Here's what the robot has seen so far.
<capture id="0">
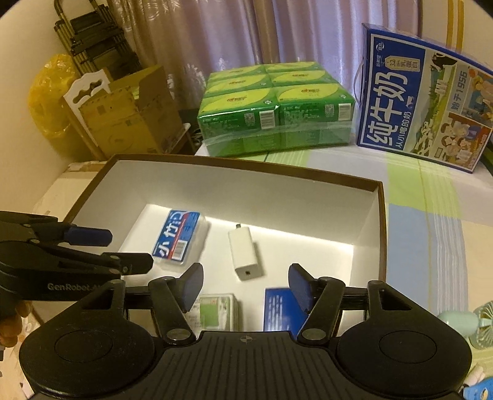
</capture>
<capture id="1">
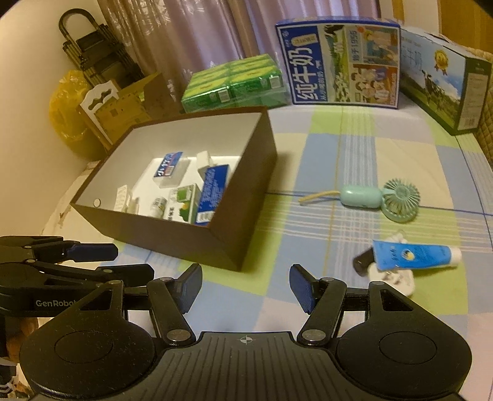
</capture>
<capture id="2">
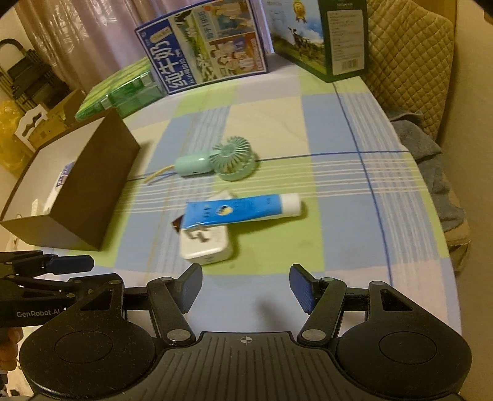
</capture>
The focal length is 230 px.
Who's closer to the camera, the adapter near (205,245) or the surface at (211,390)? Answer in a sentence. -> Checking the adapter near (205,245) against the surface at (211,390), the one with less depth is the surface at (211,390).
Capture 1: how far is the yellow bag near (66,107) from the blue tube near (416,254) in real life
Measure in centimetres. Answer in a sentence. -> The 3D distance between the blue tube near (416,254) and the yellow bag near (66,107) comes to 171.1 cm.
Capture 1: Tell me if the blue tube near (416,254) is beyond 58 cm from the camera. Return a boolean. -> false
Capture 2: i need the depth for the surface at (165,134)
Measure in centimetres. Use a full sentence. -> The distance from the camera to the surface at (165,134) comes out to 45.5 cm.
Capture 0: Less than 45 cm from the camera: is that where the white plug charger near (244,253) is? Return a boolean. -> true
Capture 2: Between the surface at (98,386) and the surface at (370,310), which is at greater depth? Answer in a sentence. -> Between the surface at (98,386) and the surface at (370,310), the more distant from the lens is the surface at (370,310).
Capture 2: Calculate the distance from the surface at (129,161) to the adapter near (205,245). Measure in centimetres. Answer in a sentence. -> As the crow flies, the surface at (129,161) to the adapter near (205,245) is 28.6 cm.
